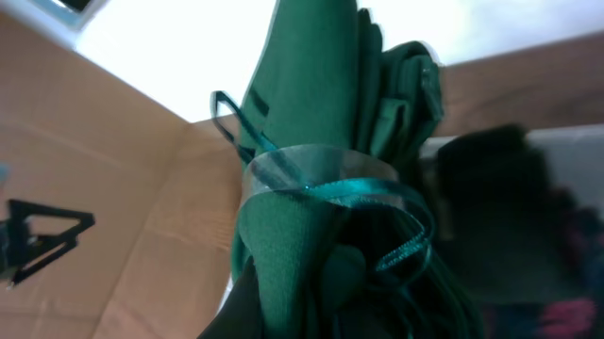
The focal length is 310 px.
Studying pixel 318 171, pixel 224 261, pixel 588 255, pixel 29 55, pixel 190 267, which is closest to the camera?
pixel 318 171

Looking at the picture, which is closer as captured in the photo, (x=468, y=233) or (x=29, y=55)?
(x=468, y=233)

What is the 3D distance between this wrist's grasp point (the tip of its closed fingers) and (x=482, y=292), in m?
0.186

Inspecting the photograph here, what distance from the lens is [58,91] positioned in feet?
2.460

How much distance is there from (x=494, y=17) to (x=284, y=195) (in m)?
0.437

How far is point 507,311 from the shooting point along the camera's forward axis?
8.13 inches

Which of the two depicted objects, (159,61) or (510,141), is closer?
(510,141)

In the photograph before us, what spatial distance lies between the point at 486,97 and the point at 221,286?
53.2 cm

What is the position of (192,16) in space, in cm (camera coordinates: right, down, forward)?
(-18.5, -26.5, 53.0)

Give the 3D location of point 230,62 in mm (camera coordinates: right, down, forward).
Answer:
(-140, -216, 623)

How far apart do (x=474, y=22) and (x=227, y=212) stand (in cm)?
54.1

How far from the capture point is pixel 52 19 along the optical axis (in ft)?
2.320

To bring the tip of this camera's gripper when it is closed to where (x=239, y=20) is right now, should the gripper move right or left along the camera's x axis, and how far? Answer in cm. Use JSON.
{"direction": "left", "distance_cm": 9.9}

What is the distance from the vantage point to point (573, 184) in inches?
9.76

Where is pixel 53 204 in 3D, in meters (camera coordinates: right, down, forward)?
(-0.601, 0.090, 0.741)

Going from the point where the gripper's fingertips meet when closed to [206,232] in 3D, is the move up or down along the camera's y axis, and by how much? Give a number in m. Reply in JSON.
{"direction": "down", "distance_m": 0.106}

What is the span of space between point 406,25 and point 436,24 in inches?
1.53

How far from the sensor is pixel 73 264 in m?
0.762

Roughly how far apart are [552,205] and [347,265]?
20.9 cm

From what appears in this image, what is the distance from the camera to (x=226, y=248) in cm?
60.6

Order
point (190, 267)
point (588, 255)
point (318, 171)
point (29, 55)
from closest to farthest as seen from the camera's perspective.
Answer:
point (318, 171) < point (588, 255) < point (190, 267) < point (29, 55)

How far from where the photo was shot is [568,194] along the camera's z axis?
0.822 ft

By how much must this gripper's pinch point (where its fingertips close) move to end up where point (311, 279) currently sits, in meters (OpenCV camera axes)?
(0.003, -0.010, -0.026)

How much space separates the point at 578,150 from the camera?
221 mm

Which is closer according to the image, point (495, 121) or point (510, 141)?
point (510, 141)

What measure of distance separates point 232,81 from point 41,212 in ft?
1.490

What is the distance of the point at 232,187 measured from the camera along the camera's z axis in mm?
683
